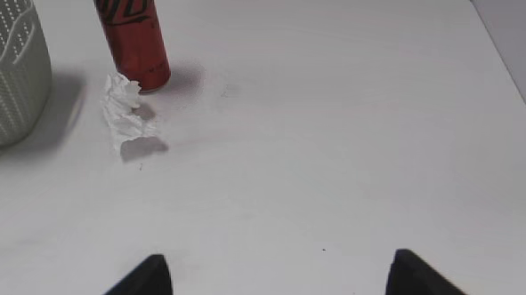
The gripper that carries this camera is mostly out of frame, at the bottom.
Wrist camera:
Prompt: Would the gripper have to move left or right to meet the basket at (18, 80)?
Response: left

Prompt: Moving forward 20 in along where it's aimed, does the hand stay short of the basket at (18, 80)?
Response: no

